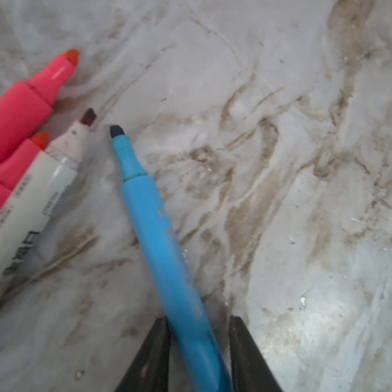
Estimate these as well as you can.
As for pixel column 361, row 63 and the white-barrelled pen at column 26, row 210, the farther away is pixel column 361, row 63.
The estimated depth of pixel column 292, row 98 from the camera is 11.4 cm.
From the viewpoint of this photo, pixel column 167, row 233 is 9.0 cm away.
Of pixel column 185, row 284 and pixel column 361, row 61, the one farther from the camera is pixel column 361, row 61.
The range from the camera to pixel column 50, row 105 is 10.0 cm.
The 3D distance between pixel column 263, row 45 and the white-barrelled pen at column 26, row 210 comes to 13.0 cm.
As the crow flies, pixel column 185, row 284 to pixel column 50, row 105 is 9.3 cm.
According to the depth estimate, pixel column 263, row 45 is 11.7 cm from the camera.
